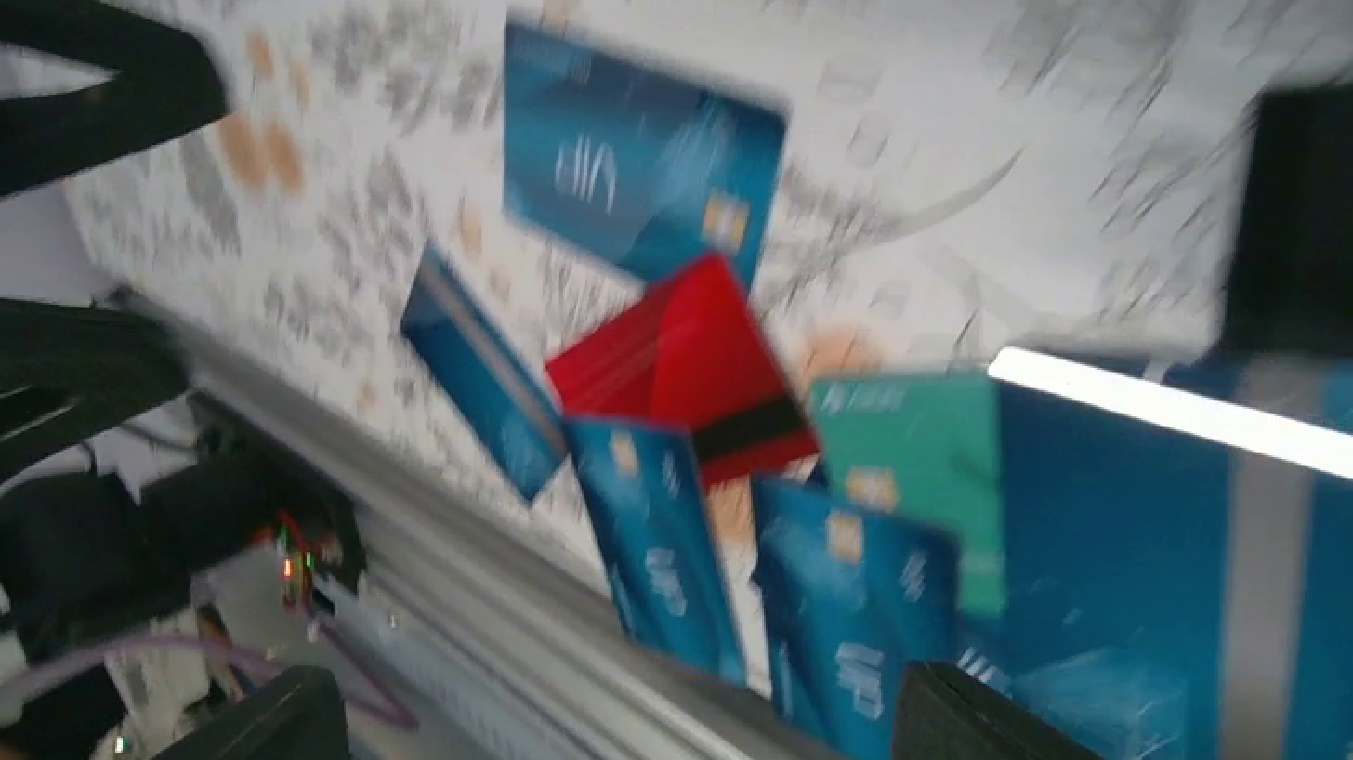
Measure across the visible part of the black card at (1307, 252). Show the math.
True span ≈ 3.6 cm
Opposite edges: (1307, 88), (1307, 352)
Apparent span = 352 - 88 = 264 px
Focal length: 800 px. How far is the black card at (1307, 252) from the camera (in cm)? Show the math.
Distance from the camera = focal length × true span / apparent span = 800 × 3.6 / 264 = 10.9 cm
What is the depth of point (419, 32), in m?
0.224
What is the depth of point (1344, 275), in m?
0.107
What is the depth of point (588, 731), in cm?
32.9
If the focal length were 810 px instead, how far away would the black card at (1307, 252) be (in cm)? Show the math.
Distance from the camera = focal length × true span / apparent span = 810 × 3.6 / 264 = 11.0 cm
